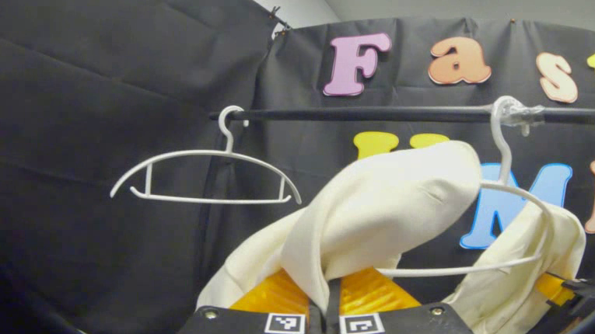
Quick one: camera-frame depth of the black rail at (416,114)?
About 25.2 cm.
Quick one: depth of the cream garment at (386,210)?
About 10.5 cm.
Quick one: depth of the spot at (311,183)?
About 91.4 cm.
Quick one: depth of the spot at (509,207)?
About 53.2 cm.
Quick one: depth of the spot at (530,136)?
About 54.6 cm.
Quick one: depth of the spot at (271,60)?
About 118.9 cm.
